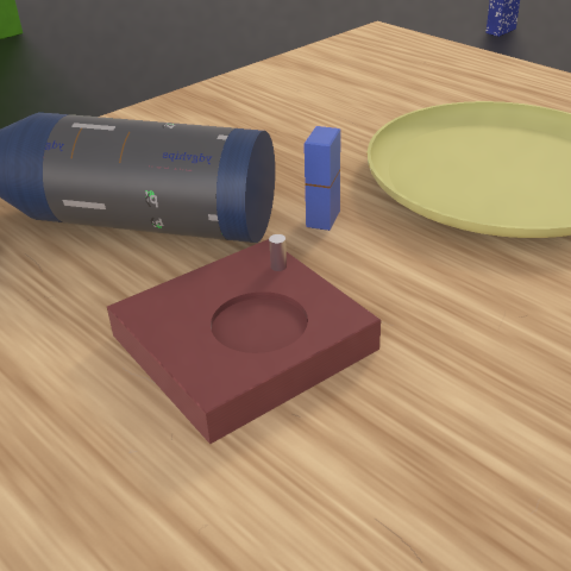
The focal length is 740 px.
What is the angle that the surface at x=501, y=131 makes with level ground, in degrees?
1

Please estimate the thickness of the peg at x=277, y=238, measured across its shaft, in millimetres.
8

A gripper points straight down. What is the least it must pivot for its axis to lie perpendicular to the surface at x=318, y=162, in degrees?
90

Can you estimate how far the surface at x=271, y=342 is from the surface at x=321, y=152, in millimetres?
120

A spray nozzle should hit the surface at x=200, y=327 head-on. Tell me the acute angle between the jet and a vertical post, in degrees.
0

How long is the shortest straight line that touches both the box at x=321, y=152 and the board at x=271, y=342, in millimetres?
42

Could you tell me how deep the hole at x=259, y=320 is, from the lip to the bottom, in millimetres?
4

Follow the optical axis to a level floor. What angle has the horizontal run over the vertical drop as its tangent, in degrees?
54

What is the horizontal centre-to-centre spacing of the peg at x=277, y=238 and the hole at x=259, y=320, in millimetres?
42

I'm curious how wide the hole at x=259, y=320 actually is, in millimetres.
43

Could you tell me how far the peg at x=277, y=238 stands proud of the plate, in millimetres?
16

